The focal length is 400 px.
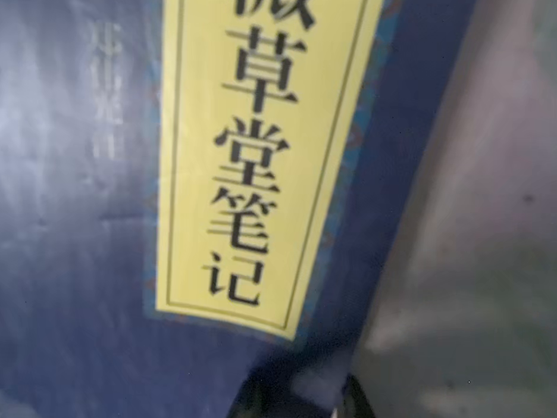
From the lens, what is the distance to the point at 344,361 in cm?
9.0

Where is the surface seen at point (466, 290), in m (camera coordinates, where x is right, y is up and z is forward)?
(0.036, -0.014, 0.079)

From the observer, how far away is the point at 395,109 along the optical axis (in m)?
0.062

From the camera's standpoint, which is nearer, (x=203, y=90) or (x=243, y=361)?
(x=203, y=90)

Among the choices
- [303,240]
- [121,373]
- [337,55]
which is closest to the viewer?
[337,55]

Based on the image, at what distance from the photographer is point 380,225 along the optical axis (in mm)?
75

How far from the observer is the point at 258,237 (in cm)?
7.6

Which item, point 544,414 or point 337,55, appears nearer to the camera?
point 337,55

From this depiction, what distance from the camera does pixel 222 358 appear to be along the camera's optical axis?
9.4cm

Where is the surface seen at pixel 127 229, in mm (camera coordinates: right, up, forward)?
(-27, -3, 74)

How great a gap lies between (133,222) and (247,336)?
0.035 metres

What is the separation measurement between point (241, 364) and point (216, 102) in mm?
58

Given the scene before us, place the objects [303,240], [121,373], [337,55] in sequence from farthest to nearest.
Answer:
[121,373] > [303,240] > [337,55]

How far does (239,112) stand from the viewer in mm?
61

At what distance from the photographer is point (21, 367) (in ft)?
0.304

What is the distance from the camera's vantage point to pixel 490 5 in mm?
59

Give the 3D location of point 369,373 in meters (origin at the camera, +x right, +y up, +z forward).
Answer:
(0.021, -0.034, 0.096)

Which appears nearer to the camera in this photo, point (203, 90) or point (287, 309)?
point (203, 90)

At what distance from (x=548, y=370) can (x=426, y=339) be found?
0.022 m

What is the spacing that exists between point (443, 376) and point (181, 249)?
60mm

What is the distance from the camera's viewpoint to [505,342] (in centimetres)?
7.9

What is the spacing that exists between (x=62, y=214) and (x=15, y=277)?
18mm
